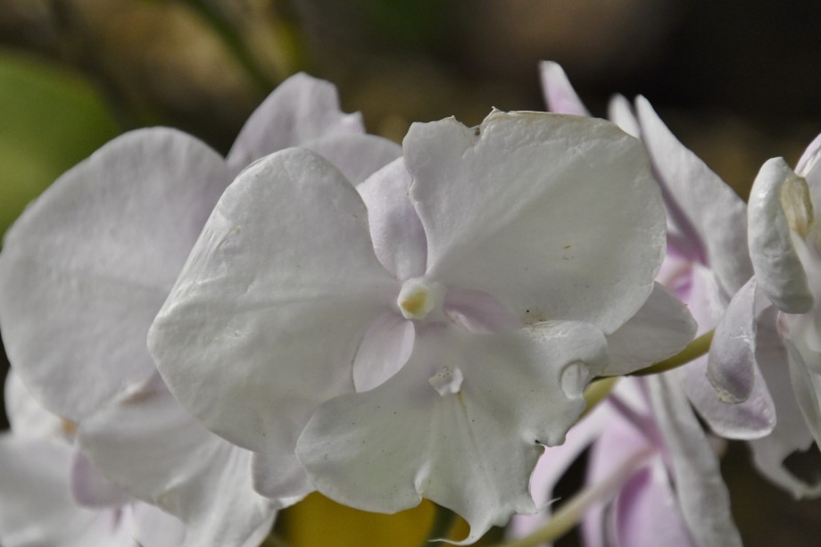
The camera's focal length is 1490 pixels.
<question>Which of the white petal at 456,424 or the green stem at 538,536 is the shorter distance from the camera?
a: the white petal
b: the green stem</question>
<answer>a</answer>
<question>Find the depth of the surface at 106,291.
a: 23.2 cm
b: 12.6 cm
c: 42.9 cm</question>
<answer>a</answer>
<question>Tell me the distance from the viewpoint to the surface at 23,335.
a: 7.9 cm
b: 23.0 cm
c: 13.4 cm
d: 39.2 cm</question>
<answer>b</answer>
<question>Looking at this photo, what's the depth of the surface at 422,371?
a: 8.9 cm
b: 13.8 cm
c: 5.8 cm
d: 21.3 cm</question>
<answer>d</answer>
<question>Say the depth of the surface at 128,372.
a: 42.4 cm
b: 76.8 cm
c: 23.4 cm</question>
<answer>c</answer>
